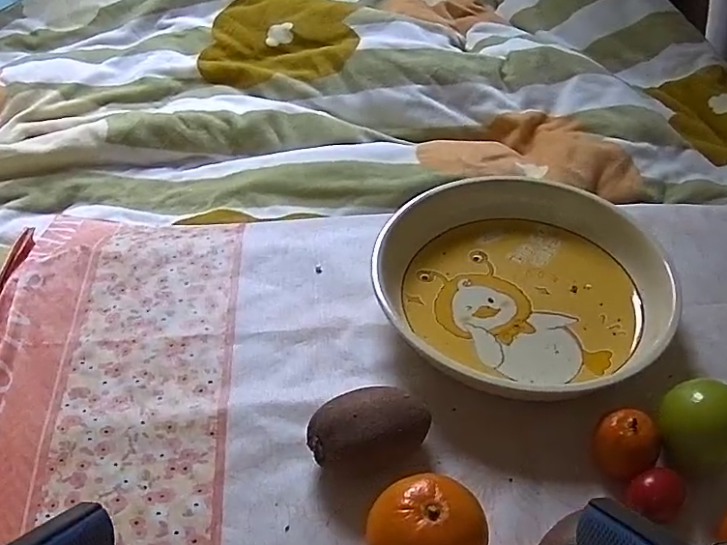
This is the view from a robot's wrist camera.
In a Ken Burns effect going from the green apple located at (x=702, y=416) to the big orange located at (x=428, y=534), does the view drift left or right?
[A] right [B] left
B
If a finger tracing straight across the picture must touch the green apple before the kiwi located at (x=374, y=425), does it start from the right or left?
[A] right [B] left
A
If objects were handed over in order from the top of the image to the bottom, which of the big orange located at (x=428, y=534) or the kiwi would be handed over first?
[A] the kiwi [B] the big orange
A
